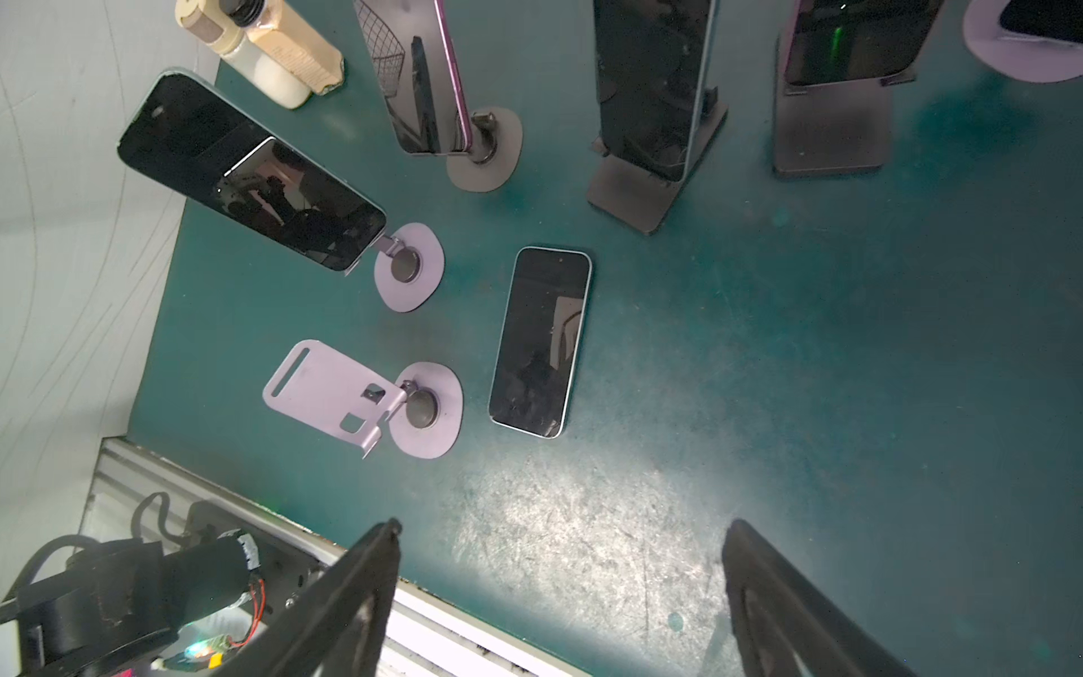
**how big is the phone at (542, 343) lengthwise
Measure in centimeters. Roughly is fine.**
15 cm

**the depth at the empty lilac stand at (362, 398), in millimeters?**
293 mm

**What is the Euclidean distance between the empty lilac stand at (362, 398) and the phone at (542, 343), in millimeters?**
146 mm

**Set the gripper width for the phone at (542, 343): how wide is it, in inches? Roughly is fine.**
3 in

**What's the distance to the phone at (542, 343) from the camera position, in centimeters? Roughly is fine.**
32 cm

